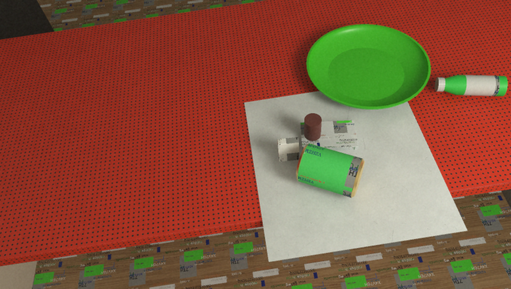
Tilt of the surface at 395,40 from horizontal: 35 degrees
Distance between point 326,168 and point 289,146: 4 in
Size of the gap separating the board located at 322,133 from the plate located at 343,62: 1 in
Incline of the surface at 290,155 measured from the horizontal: 90 degrees
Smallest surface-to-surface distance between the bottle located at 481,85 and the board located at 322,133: 8 in
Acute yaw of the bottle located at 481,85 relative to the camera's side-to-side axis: 7 degrees
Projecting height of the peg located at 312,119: 2 in
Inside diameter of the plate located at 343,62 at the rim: 10 in
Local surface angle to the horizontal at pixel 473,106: 0 degrees
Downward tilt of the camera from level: 53 degrees
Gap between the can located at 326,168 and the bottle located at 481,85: 10 in
